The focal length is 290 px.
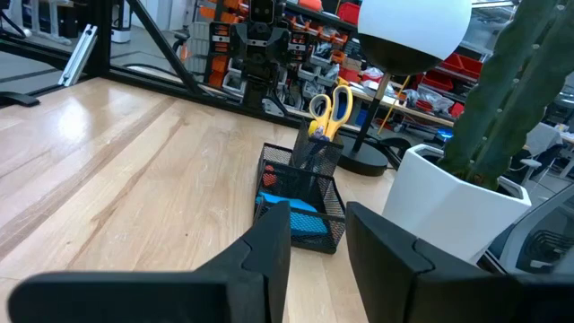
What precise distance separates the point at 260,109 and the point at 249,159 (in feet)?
0.824

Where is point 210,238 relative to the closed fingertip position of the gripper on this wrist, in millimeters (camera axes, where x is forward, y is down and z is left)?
(209, 65, 96)

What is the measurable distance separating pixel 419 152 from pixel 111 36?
2.246 feet

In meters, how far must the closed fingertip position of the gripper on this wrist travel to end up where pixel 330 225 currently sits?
0.246

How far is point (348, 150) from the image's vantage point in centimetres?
63.6

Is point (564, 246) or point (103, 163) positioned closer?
point (103, 163)

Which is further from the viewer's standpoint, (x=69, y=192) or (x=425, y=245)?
(x=69, y=192)

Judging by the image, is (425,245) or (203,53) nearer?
(425,245)

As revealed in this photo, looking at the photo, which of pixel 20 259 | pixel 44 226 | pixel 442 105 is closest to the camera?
pixel 20 259

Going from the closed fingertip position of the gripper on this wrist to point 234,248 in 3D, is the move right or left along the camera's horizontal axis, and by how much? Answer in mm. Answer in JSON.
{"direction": "left", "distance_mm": 23}

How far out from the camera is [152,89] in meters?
0.687

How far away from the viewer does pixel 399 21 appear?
0.491 metres

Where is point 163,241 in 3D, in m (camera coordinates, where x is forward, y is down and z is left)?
(0.294, 0.081, 0.127)

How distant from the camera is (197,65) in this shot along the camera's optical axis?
281.7 centimetres

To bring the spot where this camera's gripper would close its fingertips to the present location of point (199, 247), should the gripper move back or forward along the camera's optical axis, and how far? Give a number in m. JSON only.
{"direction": "forward", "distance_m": 0.193}

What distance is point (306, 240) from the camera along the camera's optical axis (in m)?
0.345

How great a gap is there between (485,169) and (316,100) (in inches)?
10.90

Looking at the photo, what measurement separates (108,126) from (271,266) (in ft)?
1.669

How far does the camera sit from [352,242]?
93 mm

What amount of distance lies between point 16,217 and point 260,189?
26.3 cm

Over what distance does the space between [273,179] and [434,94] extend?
2.790 meters

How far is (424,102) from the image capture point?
8.516 feet

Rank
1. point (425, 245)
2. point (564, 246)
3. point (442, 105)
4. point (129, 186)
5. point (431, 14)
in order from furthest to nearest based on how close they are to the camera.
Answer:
point (442, 105) → point (564, 246) → point (431, 14) → point (129, 186) → point (425, 245)

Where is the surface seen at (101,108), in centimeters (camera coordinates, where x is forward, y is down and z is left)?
(52.3, -10.0, 34.0)

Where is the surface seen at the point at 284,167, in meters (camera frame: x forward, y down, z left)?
(0.413, 0.006, 0.005)

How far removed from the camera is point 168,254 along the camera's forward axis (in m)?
0.282

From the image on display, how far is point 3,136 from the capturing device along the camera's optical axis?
0.367m
